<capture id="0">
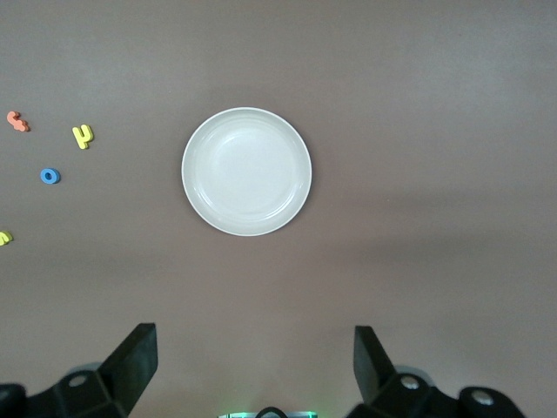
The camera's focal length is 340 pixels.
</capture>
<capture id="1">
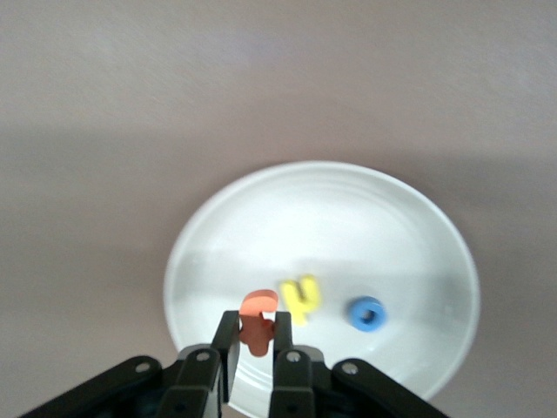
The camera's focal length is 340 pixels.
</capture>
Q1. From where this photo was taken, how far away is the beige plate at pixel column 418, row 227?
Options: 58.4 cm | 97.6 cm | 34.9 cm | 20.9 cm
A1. 20.9 cm

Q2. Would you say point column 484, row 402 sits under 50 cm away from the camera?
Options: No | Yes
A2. Yes

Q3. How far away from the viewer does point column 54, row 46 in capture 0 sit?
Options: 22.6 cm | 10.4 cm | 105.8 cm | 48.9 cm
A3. 48.9 cm

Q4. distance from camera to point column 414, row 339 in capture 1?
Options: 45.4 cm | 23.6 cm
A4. 23.6 cm

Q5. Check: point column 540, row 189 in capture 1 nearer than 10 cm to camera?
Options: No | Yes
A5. No

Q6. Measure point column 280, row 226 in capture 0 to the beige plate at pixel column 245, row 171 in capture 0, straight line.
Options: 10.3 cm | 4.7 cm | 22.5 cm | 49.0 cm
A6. 10.3 cm

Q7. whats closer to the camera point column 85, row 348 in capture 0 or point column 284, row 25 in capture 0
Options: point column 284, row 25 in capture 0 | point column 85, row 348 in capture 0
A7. point column 284, row 25 in capture 0

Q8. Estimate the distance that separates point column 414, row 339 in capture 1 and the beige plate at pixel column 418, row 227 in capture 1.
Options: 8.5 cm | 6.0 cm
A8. 8.5 cm

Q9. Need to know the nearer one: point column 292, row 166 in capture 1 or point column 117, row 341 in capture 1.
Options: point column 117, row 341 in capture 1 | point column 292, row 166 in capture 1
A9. point column 292, row 166 in capture 1

